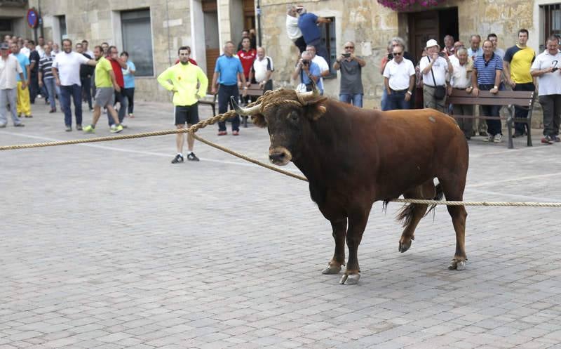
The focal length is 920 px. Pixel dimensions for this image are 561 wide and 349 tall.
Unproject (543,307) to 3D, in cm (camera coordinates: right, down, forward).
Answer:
(183, 93, 641)

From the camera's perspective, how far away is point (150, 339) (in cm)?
596

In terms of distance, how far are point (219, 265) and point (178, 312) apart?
1.46 m

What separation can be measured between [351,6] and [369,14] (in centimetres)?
62

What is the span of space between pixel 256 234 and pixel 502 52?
32.0 feet

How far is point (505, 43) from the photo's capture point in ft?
61.4

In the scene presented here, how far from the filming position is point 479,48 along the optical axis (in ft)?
59.1

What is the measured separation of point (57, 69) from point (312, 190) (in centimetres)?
1555

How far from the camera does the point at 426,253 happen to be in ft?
27.1

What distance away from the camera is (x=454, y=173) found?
783cm

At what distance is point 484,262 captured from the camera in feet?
25.8

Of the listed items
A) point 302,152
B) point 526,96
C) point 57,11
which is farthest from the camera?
point 57,11

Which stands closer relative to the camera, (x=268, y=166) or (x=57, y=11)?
(x=268, y=166)

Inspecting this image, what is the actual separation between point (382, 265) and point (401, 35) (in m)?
13.9

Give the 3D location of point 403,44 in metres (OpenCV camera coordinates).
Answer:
(2.25, -2.37, 16.84)

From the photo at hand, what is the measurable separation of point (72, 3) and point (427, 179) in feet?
84.3

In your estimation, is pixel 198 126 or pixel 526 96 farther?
pixel 526 96

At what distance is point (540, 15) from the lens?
59.5 feet

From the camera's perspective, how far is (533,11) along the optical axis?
18.2 m

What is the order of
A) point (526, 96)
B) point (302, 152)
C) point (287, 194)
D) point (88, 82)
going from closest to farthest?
point (302, 152)
point (287, 194)
point (526, 96)
point (88, 82)

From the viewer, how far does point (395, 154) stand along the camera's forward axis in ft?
24.5

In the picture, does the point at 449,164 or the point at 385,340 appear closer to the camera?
the point at 385,340

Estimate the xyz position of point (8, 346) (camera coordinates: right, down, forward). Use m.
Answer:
(-1.75, 1.10, 5.90)
